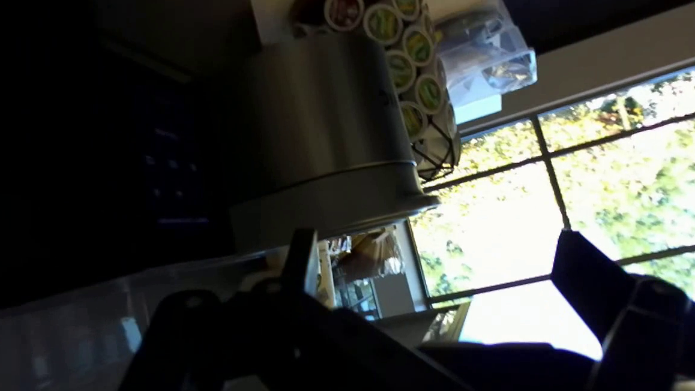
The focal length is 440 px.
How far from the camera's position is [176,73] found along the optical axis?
0.914ft

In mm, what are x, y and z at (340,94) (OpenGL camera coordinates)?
(-4, 64, -278)

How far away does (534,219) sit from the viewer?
330.9 cm

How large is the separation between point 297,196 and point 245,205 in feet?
0.12

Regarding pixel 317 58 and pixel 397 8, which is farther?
pixel 397 8

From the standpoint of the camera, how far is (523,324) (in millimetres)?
3347

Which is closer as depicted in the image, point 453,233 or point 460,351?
point 460,351

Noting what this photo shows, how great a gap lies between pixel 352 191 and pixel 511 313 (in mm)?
3471

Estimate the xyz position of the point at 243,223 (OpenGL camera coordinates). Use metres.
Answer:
(-0.066, -0.018, -0.282)

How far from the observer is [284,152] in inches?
10.63

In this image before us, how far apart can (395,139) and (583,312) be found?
0.18m

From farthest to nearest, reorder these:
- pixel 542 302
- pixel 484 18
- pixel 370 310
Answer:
1. pixel 542 302
2. pixel 370 310
3. pixel 484 18

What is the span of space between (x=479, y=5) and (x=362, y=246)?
0.71 m

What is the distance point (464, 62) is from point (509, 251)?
295.8cm

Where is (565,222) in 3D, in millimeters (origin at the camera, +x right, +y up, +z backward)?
(1611, -202, -3240)

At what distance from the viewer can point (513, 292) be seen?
336.8 centimetres

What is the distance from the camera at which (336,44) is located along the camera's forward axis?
28.6 cm

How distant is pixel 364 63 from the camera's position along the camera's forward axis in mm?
294

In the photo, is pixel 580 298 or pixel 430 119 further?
pixel 430 119

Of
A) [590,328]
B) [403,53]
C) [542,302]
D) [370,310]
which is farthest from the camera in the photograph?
[542,302]

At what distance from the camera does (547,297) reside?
10.777 ft

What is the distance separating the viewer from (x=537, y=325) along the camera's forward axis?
3.31m
